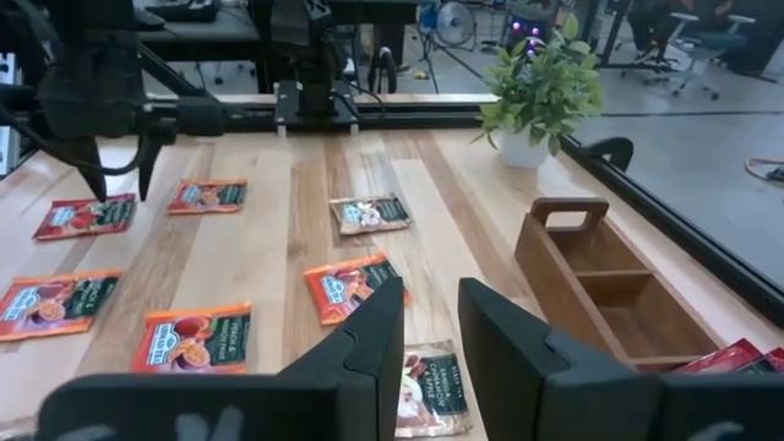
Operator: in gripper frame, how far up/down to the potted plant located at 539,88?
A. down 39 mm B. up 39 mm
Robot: B.
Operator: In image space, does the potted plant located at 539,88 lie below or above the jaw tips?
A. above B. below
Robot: A.
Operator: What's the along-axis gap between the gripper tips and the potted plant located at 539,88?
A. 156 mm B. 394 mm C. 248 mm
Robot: B.
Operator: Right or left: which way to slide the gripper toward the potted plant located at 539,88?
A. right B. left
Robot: A.
